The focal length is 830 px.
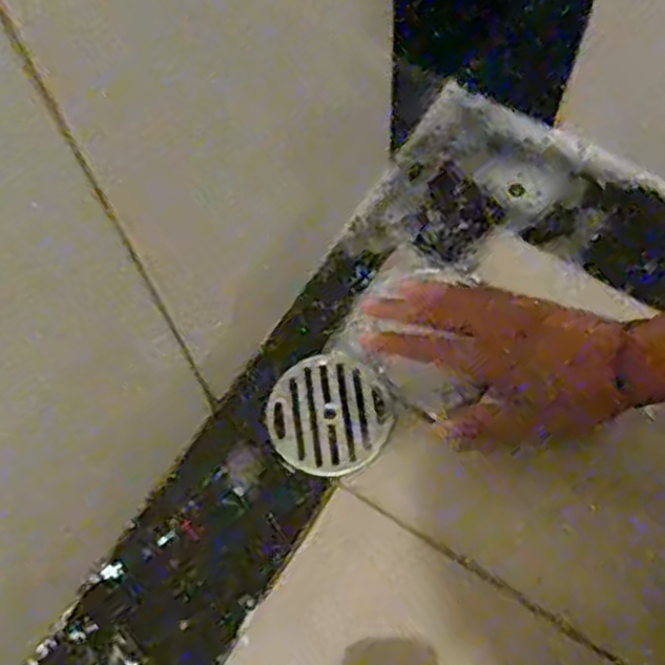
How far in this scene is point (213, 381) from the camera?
0.631 m

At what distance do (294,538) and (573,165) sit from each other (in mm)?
382

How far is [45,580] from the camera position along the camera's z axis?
526 mm

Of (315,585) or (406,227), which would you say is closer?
(315,585)

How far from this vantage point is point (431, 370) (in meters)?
0.621

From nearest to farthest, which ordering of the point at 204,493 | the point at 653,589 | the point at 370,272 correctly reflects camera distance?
the point at 653,589 → the point at 204,493 → the point at 370,272

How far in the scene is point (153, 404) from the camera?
0.608m

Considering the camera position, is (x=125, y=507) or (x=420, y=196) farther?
(x=420, y=196)

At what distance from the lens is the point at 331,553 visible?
0.575m

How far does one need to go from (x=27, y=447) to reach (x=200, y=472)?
0.386 feet

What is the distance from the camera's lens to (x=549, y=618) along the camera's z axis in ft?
1.808

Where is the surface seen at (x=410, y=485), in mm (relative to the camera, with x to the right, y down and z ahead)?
(55, 109, 590)

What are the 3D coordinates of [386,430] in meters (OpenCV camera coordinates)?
(0.039, 0.071, 0.609)

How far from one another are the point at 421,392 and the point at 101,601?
260 millimetres

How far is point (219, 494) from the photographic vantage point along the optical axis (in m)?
0.597

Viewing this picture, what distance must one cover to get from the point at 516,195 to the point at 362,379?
0.208 m

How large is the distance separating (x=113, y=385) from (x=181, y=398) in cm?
4.9

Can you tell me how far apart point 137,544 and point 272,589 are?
9.6 cm

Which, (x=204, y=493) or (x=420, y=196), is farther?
(x=420, y=196)

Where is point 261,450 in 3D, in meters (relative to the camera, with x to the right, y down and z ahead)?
(-0.052, 0.086, 0.614)

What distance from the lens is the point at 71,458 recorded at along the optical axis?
0.568 meters

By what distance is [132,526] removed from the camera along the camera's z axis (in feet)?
1.881

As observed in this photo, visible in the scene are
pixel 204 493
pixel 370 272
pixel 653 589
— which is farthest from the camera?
pixel 370 272
